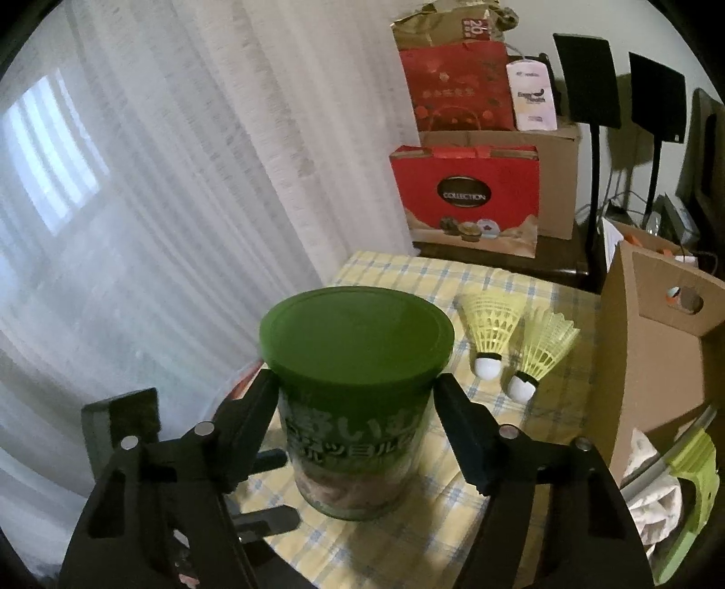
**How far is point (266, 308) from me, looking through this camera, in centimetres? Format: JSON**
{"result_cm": 52.4}

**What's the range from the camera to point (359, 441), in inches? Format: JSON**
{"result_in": 3.8}

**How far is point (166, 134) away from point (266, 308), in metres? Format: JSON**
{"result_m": 0.365}

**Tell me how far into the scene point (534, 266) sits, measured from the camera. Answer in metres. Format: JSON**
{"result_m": 0.527}

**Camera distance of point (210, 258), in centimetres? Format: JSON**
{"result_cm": 41.5}

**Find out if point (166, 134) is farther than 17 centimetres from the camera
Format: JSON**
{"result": true}

